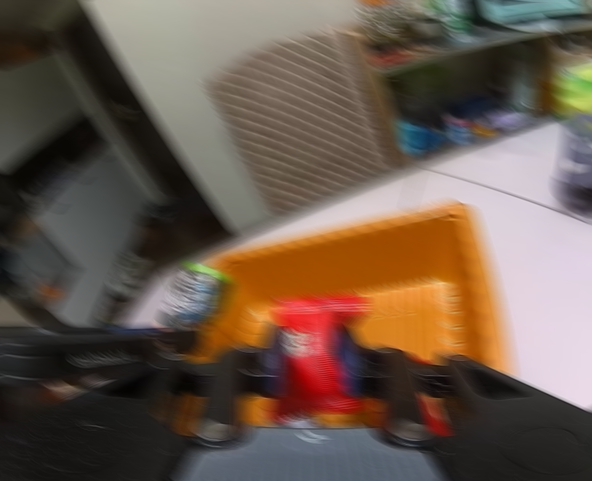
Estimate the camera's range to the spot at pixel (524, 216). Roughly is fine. About 30 cm.
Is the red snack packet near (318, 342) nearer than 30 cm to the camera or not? Yes.
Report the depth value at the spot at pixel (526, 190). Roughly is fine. About 32 cm.
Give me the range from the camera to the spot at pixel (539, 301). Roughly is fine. About 23 cm.
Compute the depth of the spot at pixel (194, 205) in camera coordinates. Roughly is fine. About 282 cm.
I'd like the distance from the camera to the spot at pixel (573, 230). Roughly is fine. About 25 cm.
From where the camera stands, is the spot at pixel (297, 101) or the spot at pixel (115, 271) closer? The spot at pixel (297, 101).
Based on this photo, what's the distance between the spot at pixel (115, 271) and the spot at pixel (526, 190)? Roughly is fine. About 257 cm.
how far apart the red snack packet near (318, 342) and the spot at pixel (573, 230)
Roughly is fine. About 30 cm.
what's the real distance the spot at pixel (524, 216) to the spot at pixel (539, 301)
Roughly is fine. About 11 cm.
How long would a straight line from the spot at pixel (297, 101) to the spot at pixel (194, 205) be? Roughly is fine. About 208 cm.
